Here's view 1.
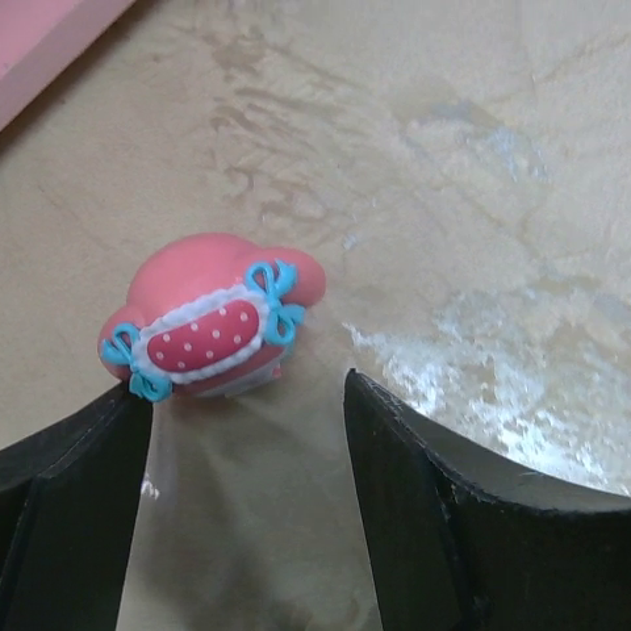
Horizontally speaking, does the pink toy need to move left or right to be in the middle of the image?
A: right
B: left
A

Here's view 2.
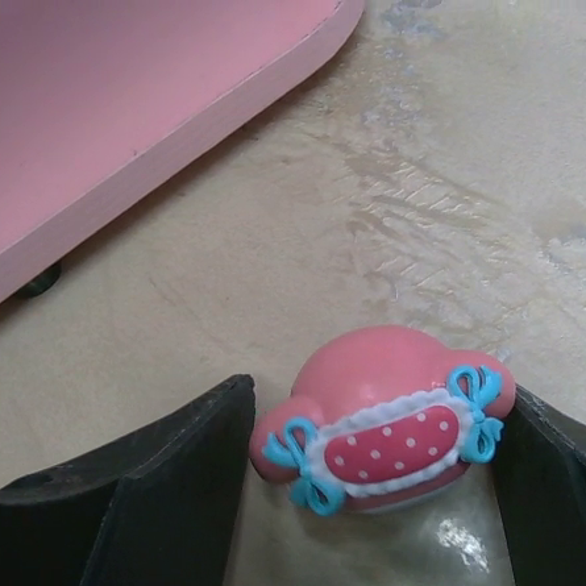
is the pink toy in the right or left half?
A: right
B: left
A

